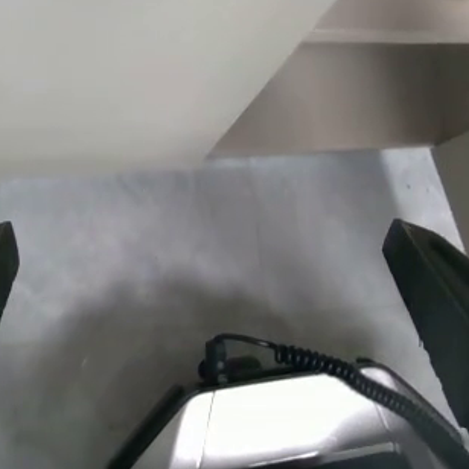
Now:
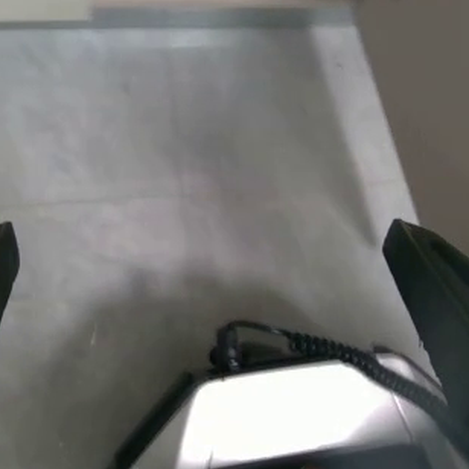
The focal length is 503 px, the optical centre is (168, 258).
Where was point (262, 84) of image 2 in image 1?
[339, 207]
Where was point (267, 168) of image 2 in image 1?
[346, 288]
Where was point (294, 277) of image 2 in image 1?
hidden
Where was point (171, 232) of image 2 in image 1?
hidden
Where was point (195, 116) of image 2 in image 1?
[279, 241]
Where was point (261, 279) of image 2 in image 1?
hidden
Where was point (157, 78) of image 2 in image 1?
[244, 205]
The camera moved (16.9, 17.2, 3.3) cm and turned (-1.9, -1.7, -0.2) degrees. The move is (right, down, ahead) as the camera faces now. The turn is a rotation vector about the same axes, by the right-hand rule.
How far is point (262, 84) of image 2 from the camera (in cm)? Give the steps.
In image 1: (339, 207)
Lens distortion: small
Corrected for the turn = (339, 207) rotated by (1.9, 1.7, 0.2) degrees = (357, 190)
Shift in y = 190 - 84 = 106 px
Pixels from centre = 190 - 258 = -68 px
Depth = (focal length × move down - pixels from centre × move ahead) / shift = (503 × 17.2 - (-68) × 3.3) / 106 = (8651.6 - (-224.4)) / 106 = 8876 / 106 = 83.7 cm
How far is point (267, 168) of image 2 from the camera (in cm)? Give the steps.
In image 1: (346, 288)
Lens distortion: small
Corrected for the turn = (346, 288) rotated by (1.9, 1.7, 0.2) degrees = (363, 272)
Shift in y = 272 - 168 = 104 px
Pixels from centre = 272 - 258 = 14 px
Depth = (focal length × move down - pixels from centre × move ahead) / shift = (503 × 17.2 - 14 × 3.3) / 104 = (8651.6 - 46.2) / 104 = 8605.4 / 104 = 82.7 cm
